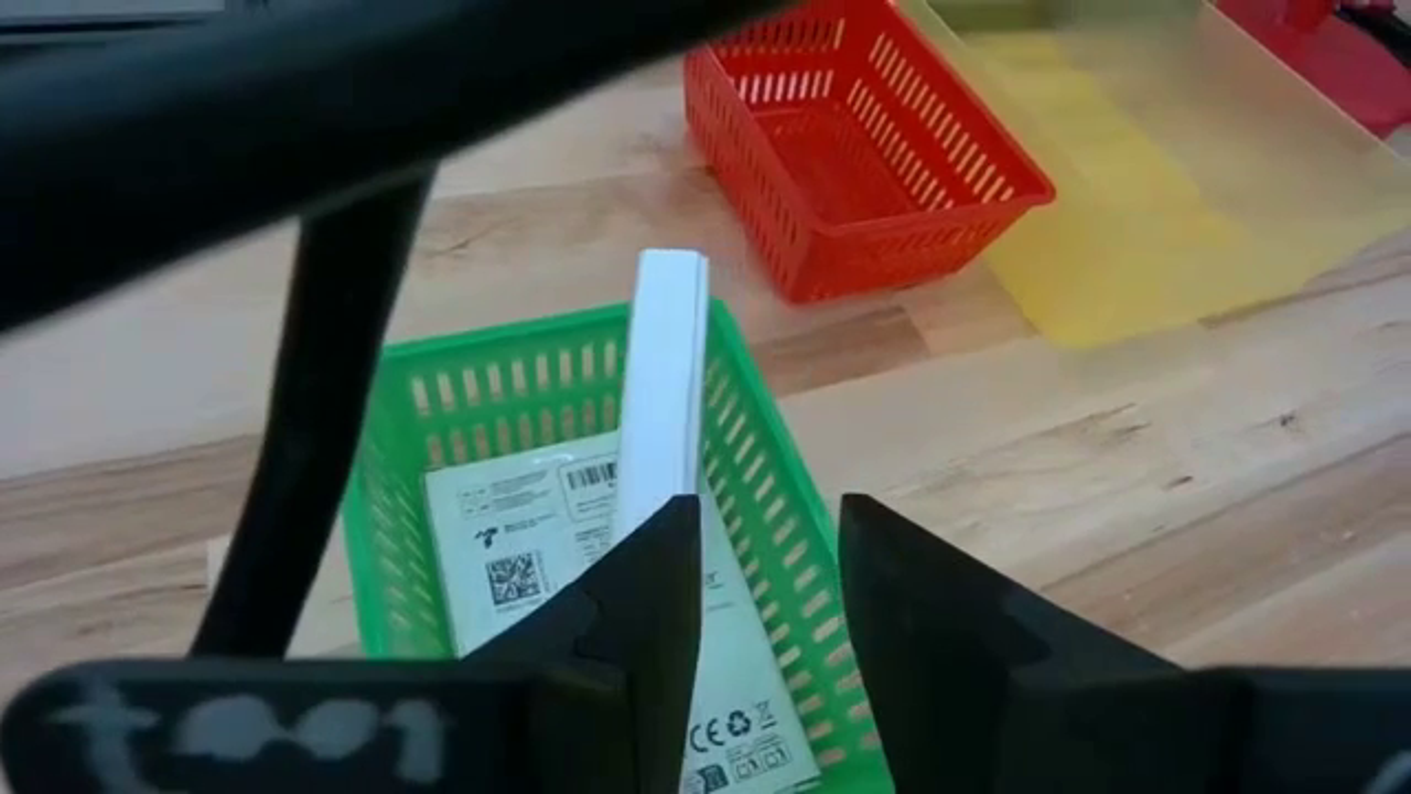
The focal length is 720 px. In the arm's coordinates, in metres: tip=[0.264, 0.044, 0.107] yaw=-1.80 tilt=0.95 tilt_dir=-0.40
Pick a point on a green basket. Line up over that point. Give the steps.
Green basket: pixel (761, 451)
Where the gripper would land: (649, 695)
Gap right in the picture ≈ 0.021 m
Gap up in the picture ≈ 0.056 m
Picture right, in the arm's axes = (cos(yaw), sin(yaw)) = (cos(-1.80), sin(-1.80)) = (-0.227, -0.974)
Picture up, in the arm's axes = (-sin(yaw), cos(yaw)) = (0.974, -0.227)
Move = gap right * picture right + gap up * picture up = 0.021 * (-0.227, -0.974) + 0.056 * (0.974, -0.227) = (0.050, -0.033) m
New position = tip + move = (0.264, 0.044) + (0.050, -0.033) = (0.314, 0.011) m
Distance to move = sqrt(0.050^2 + (-0.033)^2) = 0.060 m
Lined up before the move (within 0.02 m)? 0.060 >= 0.02, so no
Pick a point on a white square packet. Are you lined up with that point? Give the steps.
White square packet: pixel (519, 554)
Where the gripper would land: (649, 695)
Gap right in the picture ≈ -0.042 m
Gap up in the picture ≈ 0.026 m
Picture right, in the arm's axes = (cos(yaw), sin(yaw)) = (cos(-1.80), sin(-1.80)) = (-0.227, -0.974)
Picture up, in the arm's axes = (-sin(yaw), cos(yaw)) = (0.974, -0.227)
Move = gap right * picture right + gap up * picture up = -0.042 * (-0.227, -0.974) + 0.026 * (0.974, -0.227) = (0.035, 0.035) m
New position = tip + move = (0.264, 0.044) + (0.035, 0.035) = (0.299, 0.079) m
Distance to move = sqrt(0.035^2 + 0.035^2) = 0.049 m
Lined up (within 0.02 m)? 0.049 >= 0.02, so no
